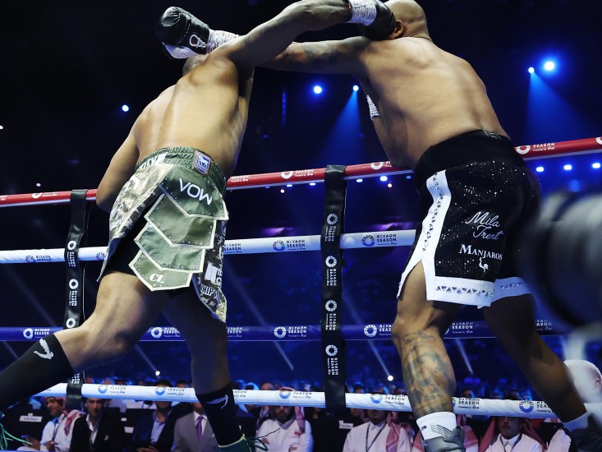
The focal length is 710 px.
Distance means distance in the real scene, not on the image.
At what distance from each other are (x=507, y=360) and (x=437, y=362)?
9658 millimetres

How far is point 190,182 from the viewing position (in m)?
1.77

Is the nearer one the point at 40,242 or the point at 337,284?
the point at 337,284

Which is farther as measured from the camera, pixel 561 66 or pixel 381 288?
pixel 381 288

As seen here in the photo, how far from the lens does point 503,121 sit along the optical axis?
10.0m

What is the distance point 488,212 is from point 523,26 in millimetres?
7485

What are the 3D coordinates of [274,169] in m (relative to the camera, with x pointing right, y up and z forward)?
(-0.42, 0.90, 11.52)

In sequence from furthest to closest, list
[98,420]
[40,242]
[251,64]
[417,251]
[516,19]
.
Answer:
[40,242]
[516,19]
[98,420]
[251,64]
[417,251]

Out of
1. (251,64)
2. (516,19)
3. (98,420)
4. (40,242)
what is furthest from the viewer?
(40,242)

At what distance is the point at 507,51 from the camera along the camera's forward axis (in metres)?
8.98

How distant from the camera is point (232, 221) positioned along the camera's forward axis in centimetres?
1160

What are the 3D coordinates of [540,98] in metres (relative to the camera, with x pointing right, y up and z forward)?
(3.22, 1.71, 9.67)

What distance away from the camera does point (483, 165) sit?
1.63 m

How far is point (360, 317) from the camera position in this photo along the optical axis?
483 inches

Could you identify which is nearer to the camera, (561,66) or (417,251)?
(417,251)

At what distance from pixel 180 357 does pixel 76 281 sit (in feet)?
34.6

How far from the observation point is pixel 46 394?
252 centimetres

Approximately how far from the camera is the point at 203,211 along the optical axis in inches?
70.3

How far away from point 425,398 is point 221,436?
27.1 inches

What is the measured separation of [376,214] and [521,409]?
10069mm

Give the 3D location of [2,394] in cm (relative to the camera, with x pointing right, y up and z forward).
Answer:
(-66, -37, 157)

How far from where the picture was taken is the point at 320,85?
35.1 ft

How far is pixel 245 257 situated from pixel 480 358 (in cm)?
463
